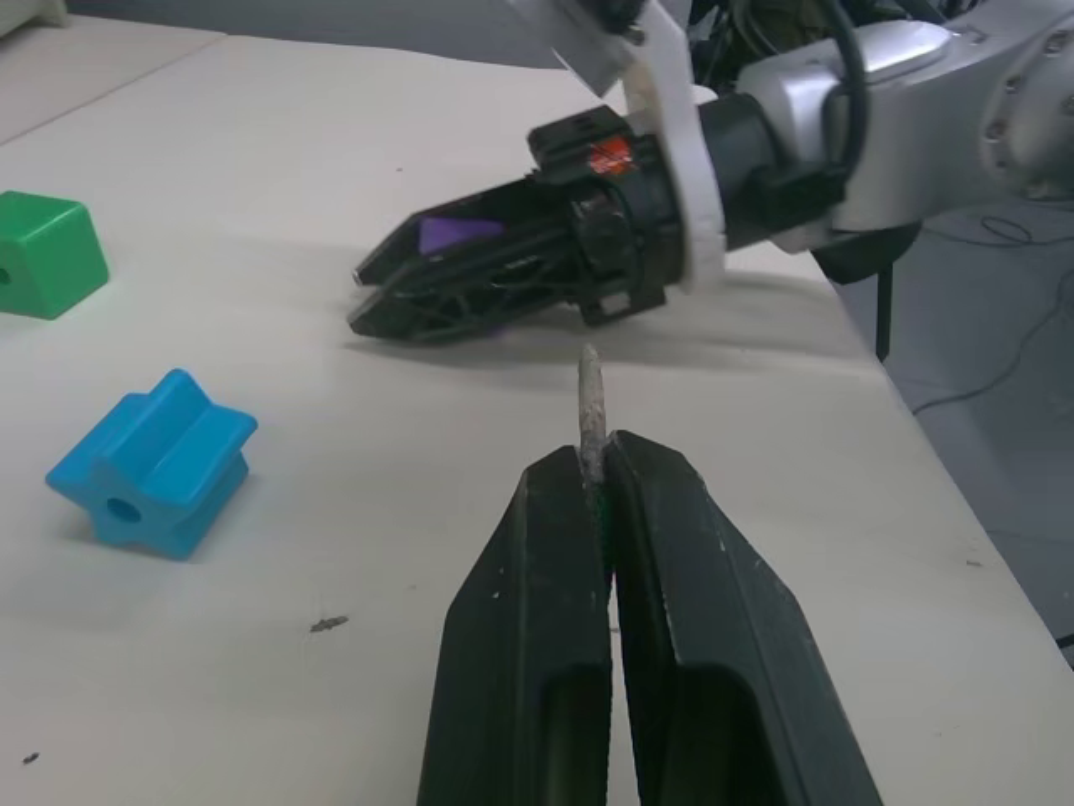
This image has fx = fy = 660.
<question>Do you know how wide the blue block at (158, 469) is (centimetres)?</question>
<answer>around 3.0 centimetres</answer>
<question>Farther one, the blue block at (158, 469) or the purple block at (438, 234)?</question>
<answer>the purple block</answer>
